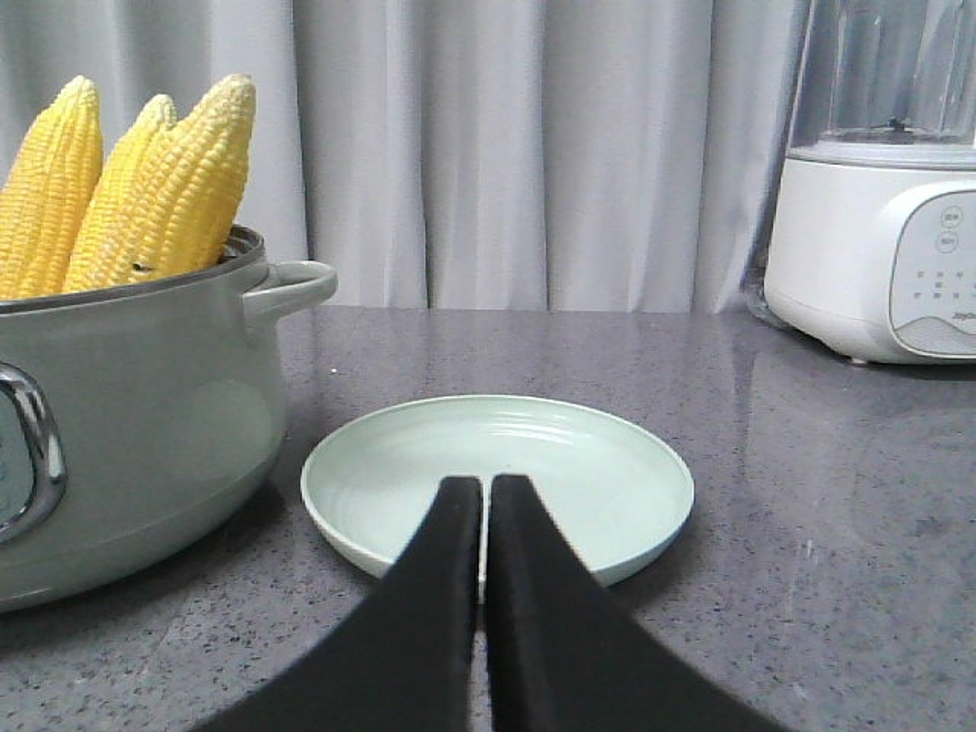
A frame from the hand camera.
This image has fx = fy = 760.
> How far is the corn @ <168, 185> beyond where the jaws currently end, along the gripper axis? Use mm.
That'd be 222 millimeters.
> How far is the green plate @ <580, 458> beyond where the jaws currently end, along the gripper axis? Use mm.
That'd be 278 millimeters.
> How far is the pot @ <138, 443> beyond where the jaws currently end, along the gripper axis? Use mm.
That'd be 164 millimeters.
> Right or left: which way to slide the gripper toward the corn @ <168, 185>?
I'd say left.
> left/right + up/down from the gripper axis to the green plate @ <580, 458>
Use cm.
The gripper should go 5.5 centimeters right and 14.6 centimeters down.
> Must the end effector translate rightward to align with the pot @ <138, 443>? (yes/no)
no
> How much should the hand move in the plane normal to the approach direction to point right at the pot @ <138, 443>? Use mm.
Aligning the claw with the pot @ <138, 443> in the gripper's own frame takes 136 millimeters left and 73 millimeters down.
